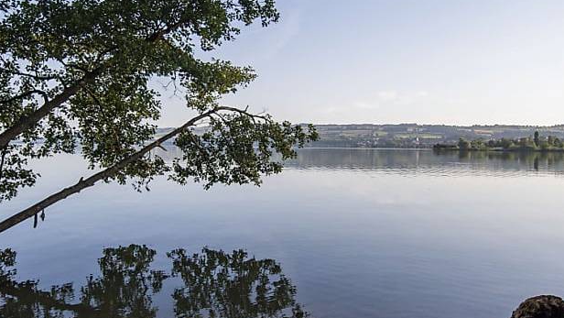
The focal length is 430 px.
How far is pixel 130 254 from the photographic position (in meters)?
21.9

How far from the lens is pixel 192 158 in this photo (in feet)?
69.1

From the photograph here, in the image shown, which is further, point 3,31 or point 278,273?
point 278,273

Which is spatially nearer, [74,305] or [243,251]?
[74,305]

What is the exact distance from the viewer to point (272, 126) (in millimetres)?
19488

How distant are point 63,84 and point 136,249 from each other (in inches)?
375

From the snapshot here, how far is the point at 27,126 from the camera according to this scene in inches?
647

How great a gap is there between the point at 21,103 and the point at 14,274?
7206 mm

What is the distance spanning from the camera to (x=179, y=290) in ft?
53.0

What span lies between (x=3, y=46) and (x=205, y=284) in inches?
448

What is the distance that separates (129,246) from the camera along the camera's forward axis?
78.1 feet

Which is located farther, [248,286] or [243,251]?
[243,251]

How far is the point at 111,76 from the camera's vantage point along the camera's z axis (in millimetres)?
17685

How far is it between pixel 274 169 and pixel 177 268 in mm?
6186

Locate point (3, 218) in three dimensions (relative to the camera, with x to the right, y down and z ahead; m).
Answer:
(-19.89, 4.23, 31.40)

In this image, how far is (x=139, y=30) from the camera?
1695 centimetres

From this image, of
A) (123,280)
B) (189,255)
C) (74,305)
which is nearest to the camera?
(74,305)

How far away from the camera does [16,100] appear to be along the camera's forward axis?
17.4m

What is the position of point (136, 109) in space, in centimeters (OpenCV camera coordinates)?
(-645, -222, 1932)

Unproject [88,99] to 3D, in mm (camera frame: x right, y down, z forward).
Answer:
(-8444, -2612, 19015)

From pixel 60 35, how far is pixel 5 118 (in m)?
4.53

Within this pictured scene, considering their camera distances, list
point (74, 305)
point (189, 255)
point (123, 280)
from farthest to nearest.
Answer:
point (189, 255) → point (123, 280) → point (74, 305)

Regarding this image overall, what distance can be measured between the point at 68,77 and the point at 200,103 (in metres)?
5.74
